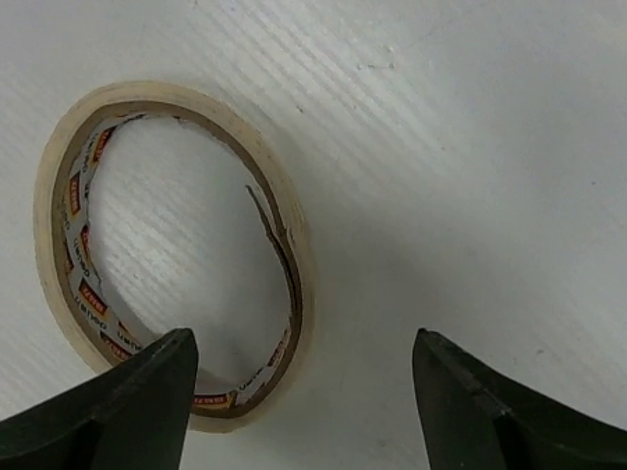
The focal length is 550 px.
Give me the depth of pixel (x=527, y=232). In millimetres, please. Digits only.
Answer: 173
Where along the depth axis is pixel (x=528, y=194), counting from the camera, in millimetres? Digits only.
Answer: 171
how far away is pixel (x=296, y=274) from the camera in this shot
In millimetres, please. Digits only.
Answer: 167
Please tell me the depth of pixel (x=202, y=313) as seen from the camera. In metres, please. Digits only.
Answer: 0.173
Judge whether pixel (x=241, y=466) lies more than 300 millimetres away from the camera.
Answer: No.
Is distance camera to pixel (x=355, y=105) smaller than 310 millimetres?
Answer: Yes.
